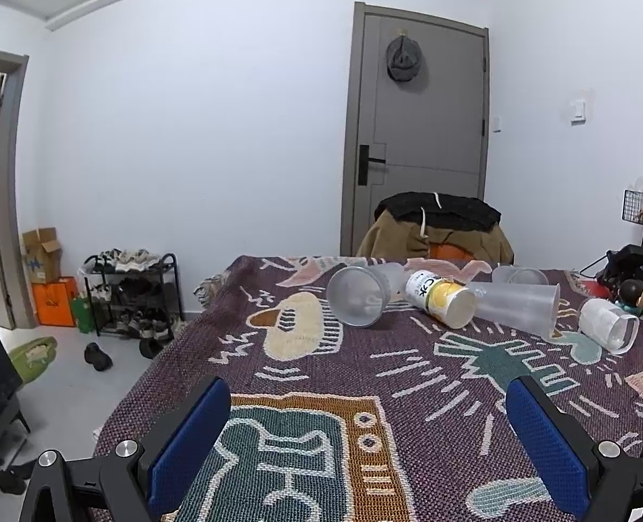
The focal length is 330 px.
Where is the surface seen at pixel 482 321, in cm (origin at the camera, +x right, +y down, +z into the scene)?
(25.9, 9.6, 48.4)

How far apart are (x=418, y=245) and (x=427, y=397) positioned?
3.342 feet

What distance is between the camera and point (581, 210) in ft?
3.382

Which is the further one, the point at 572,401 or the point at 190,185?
the point at 190,185

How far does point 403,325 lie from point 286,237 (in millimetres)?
1549

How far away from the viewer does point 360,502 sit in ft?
0.613

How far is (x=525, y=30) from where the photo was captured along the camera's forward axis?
123.2cm

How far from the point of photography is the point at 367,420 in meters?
0.273

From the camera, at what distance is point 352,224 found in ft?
6.407

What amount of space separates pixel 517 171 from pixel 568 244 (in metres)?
0.567

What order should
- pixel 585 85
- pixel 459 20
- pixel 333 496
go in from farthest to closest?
1. pixel 459 20
2. pixel 585 85
3. pixel 333 496

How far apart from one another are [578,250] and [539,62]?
997 millimetres

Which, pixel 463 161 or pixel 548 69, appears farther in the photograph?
pixel 463 161

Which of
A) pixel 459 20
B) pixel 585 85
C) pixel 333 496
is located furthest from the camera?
pixel 459 20

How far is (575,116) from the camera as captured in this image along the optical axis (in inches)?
39.09

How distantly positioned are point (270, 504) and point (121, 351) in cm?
198.2

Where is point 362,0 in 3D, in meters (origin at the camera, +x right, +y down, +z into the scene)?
(0.185, -1.638, 1.587)

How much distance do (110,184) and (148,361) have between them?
1.153m

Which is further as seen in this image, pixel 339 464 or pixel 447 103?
pixel 447 103

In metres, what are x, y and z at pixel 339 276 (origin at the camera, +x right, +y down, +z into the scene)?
(0.026, 0.022, 0.475)

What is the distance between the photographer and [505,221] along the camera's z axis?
5.435ft

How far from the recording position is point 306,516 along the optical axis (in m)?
0.174

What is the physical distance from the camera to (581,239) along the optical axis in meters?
1.039
